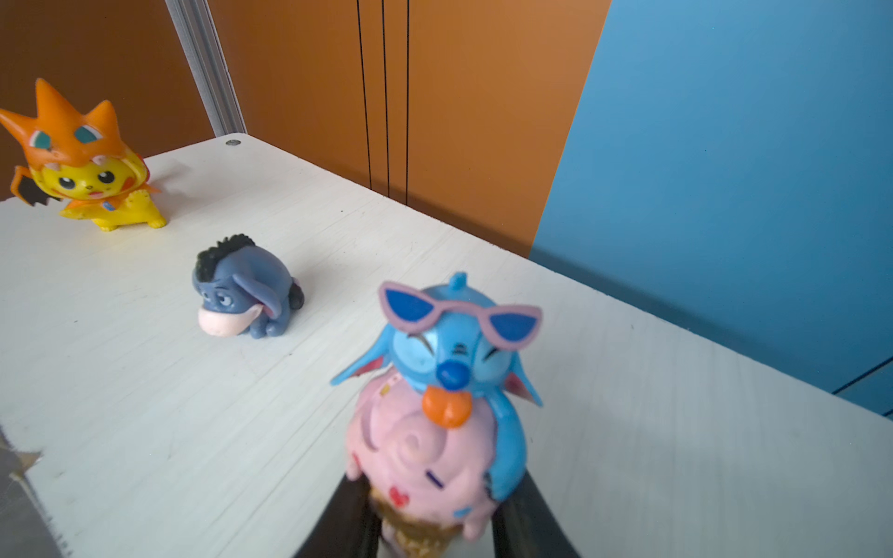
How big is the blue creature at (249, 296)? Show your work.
True size ≈ 4.2 cm
Edge pixels: (239, 234), (256, 338)
Size in the image = √((256 − 239)² + (338 − 234)²) = 105 px
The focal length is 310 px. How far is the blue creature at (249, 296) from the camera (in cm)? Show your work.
Distance = focal length × true size ÷ size in the image = 310 × 4.2 ÷ 105 = 12.4 cm
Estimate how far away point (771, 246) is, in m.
0.28
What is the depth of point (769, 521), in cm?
10.4
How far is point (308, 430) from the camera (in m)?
0.11
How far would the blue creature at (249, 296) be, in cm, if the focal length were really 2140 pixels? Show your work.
Distance = focal length × true size ÷ size in the image = 2140 × 4.2 ÷ 105 = 85.6 cm
